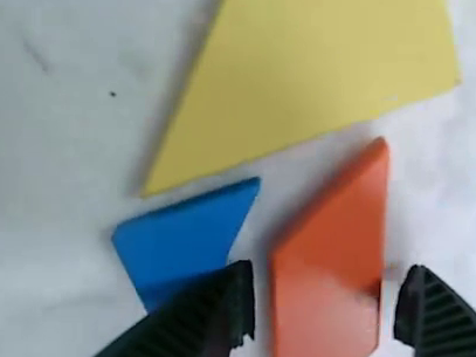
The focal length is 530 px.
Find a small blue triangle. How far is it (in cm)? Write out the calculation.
Position in the image: (186, 240)
Edges: (127, 271), (251, 207)
Size in the image = √((251 − 127)² + (271 − 207)²) = 140 px
True size ≈ 3.0 cm
Distance = focal length × true size / size in the image = 530 × 3.0 / 140 = 11.4 cm
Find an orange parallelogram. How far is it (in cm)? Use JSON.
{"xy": [336, 247], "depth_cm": 11.0}
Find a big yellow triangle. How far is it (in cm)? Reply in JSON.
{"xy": [325, 36], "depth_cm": 9.6}
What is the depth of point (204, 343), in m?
0.096
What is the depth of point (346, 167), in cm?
11.1
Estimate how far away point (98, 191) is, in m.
0.113
